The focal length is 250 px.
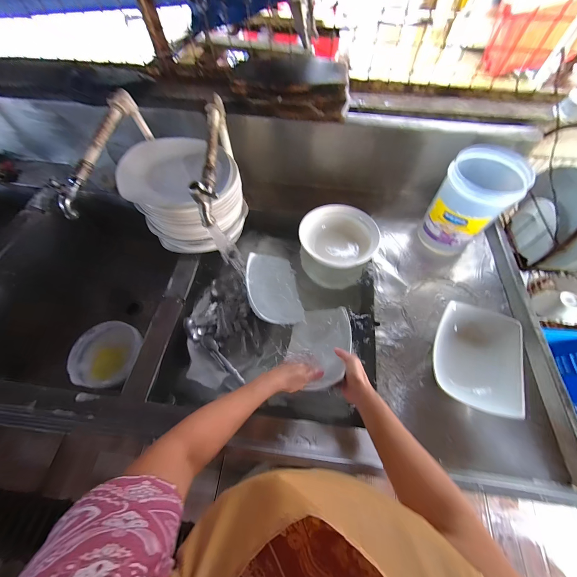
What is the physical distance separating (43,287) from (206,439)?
0.880m

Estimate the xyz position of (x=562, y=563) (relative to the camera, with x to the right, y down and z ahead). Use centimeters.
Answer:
(113.3, 113.9, 101.9)

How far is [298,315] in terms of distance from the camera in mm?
652

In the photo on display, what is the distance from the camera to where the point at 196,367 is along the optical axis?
597 mm

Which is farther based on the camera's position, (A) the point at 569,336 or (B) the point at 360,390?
(A) the point at 569,336

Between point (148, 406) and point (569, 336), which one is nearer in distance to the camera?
point (148, 406)

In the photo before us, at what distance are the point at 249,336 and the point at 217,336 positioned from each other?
0.080 m

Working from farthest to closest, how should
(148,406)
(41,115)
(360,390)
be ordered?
(41,115)
(148,406)
(360,390)

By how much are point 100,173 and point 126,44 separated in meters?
0.977

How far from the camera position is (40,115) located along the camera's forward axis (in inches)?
27.60

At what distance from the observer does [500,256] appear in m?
0.685

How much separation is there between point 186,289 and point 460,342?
0.680m

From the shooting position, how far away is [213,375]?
1.933 ft

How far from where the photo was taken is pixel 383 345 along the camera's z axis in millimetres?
591

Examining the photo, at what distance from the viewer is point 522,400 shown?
460 mm

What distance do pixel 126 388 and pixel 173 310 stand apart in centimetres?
19.6

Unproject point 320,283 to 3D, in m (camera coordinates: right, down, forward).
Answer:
(0.094, -0.015, 0.724)

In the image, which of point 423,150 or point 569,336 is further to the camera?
point 569,336

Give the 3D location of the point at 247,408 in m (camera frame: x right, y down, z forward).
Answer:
(-0.072, 0.212, 0.433)

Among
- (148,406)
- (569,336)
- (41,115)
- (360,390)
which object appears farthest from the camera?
(569,336)

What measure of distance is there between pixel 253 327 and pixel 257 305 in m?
0.061

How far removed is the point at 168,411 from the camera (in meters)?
0.526

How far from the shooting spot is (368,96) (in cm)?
68.6
